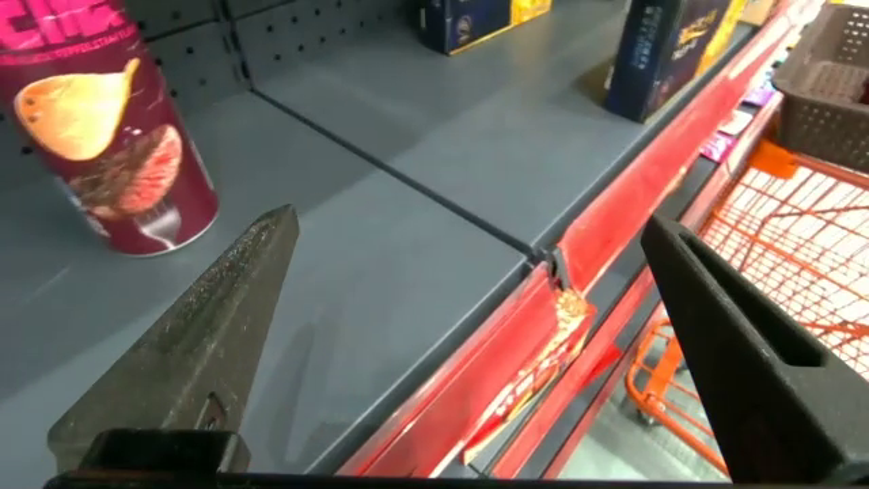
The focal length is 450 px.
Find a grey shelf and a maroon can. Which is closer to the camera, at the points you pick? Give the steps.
Grey shelf: at (448, 150), depth ≈ 31.0 cm
Maroon can: at (117, 136), depth ≈ 20.4 cm
Depths: 20.4 < 31.0
Answer: maroon can
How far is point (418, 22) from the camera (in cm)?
45.1
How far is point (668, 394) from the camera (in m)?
1.02
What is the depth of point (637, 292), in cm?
81.3
